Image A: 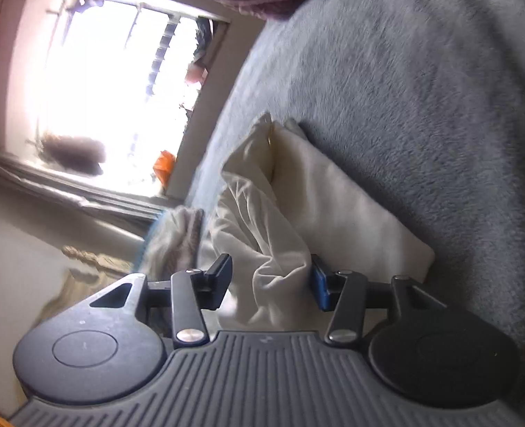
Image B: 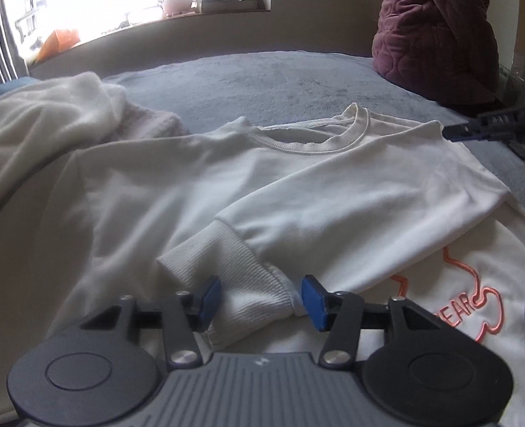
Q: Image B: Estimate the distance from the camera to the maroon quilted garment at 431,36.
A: 0.44m.
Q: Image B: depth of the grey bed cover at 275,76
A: 0.49m.
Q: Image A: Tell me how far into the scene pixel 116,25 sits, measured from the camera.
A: 1.59m.
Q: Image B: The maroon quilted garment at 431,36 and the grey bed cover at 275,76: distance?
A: 0.44m.
